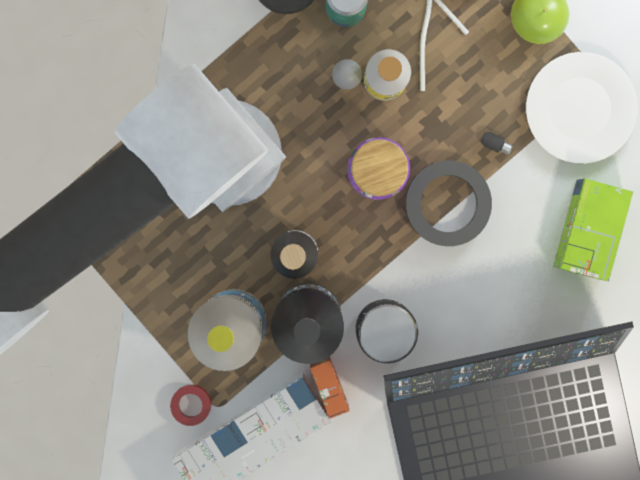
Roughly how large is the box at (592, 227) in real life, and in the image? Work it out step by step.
Actual size ≈ 12.0 cm
Endpoints: (580, 274), (605, 184)
Apparent size = √((605 − 580)² + (274 − 184)²) = 93 px
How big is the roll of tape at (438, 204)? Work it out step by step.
Actual size ≈ 11.4 cm
Endpoints: (405, 204), (491, 204)
Apparent size = 491 − 405 = 86 px
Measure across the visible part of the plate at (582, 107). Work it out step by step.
Actual size ≈ 14.6 cm
Endpoints: (582, 52), (582, 162)
Apparent size = 162 − 52 = 110 px
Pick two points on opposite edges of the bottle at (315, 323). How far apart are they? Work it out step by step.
Actual size ≈ 8.6 cm
Endpoints: (271, 323), (343, 323)
Apparent size = 343 − 271 = 72 px
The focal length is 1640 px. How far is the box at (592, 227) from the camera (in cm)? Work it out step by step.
Depth = focal length × actual size ÷ apparent size = 1640 × 12.0 ÷ 93 = 211.6 cm
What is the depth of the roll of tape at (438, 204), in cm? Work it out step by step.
Depth = focal length × actual size ÷ apparent size = 1640 × 11.4 ÷ 86 = 217.4 cm
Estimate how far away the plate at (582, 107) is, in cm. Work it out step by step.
Depth = focal length × actual size ÷ apparent size = 1640 × 14.6 ÷ 110 = 217.7 cm
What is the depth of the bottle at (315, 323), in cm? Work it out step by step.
Depth = focal length × actual size ÷ apparent size = 1640 × 8.6 ÷ 72 = 195.9 cm
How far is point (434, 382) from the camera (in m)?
2.094
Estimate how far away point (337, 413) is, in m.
2.117
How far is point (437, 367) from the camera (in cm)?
200.3
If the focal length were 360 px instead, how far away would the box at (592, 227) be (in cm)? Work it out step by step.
Depth = focal length × actual size ÷ apparent size = 360 × 12.0 ÷ 93 = 46.5 cm
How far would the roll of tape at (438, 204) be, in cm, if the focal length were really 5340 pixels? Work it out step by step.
Depth = focal length × actual size ÷ apparent size = 5340 × 11.4 ÷ 86 = 707.9 cm
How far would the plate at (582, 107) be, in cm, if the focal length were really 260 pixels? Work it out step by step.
Depth = focal length × actual size ÷ apparent size = 260 × 14.6 ÷ 110 = 34.5 cm
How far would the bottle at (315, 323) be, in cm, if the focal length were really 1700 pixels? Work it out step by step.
Depth = focal length × actual size ÷ apparent size = 1700 × 8.6 ÷ 72 = 203.1 cm
